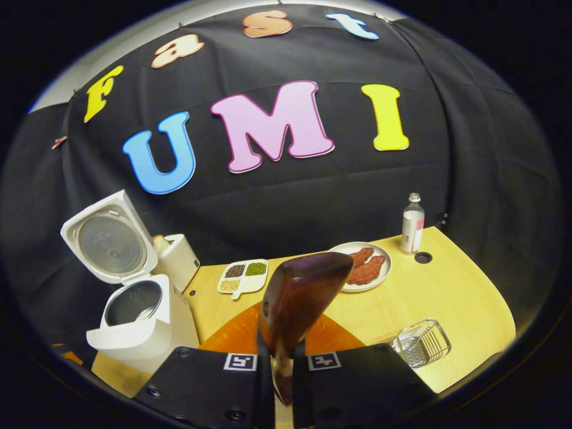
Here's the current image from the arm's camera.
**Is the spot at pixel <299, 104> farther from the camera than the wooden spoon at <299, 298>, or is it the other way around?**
the spot at pixel <299, 104>

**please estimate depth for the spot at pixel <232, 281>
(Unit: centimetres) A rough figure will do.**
52 cm

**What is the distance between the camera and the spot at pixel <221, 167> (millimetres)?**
590 mm

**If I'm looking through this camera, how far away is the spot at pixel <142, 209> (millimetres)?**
627 mm

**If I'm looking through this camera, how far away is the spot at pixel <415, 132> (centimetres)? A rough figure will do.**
56 cm

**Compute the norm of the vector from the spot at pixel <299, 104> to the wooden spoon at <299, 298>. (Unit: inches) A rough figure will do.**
25 in

